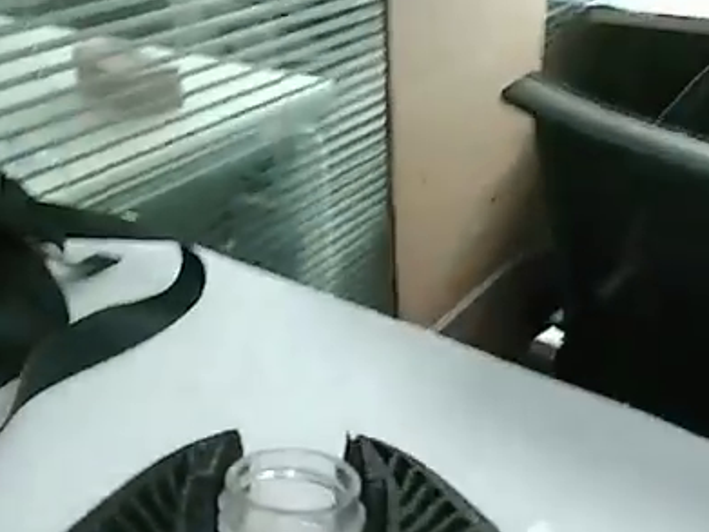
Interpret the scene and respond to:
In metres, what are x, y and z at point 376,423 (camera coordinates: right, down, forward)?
(0.015, 0.109, 0.560)

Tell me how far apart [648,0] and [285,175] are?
904mm

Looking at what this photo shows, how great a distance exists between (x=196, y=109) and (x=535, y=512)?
0.691 m

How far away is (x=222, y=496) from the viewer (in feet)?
0.365

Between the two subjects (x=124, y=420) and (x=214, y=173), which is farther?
(x=214, y=173)

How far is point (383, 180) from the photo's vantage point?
49.89 inches

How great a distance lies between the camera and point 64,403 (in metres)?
0.586

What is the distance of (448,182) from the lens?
139.5 centimetres

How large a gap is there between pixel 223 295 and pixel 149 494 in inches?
24.42

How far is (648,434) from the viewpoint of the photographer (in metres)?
0.542

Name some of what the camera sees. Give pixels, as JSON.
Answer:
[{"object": "clear bottle", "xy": [289, 512]}]

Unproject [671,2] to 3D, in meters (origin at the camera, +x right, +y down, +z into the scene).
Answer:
(0.605, -0.499, 1.628)

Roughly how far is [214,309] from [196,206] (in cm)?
39.9

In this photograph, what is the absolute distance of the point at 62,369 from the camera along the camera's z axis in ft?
2.005

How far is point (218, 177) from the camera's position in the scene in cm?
107.9

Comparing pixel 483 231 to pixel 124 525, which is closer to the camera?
pixel 124 525

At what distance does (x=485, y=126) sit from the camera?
144.1 cm

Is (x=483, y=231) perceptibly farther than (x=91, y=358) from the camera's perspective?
Yes
